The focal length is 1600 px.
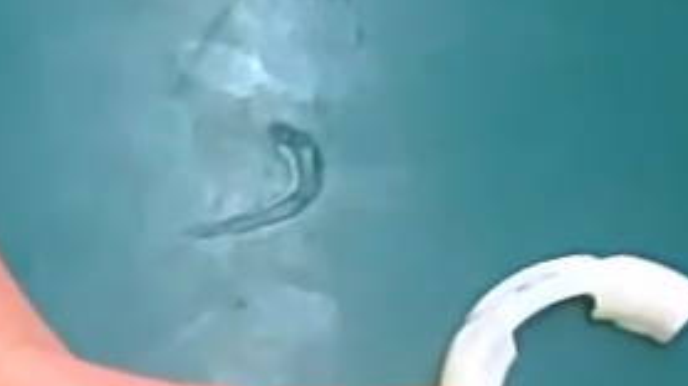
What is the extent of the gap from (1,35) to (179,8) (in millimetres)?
37

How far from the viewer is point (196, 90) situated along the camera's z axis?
323mm

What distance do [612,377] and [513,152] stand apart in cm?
4.9

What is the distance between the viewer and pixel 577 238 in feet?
1.057

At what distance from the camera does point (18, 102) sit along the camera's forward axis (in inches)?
12.42

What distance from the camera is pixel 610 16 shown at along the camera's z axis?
34.2 centimetres

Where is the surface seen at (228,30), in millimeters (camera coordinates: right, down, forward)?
(-24, -33, 328)

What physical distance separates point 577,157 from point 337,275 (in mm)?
55

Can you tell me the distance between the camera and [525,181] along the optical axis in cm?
32.5

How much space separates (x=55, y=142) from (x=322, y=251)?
0.189ft

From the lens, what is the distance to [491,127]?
0.328 m

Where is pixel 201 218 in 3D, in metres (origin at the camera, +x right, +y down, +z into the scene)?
(-0.028, 0.005, 0.316)

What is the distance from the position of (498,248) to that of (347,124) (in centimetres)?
3.9

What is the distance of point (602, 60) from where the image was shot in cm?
33.9

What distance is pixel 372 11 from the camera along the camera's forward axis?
334 millimetres

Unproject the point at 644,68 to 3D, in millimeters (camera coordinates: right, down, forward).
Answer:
(62, -26, 340)

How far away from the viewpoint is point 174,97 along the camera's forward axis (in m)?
0.321
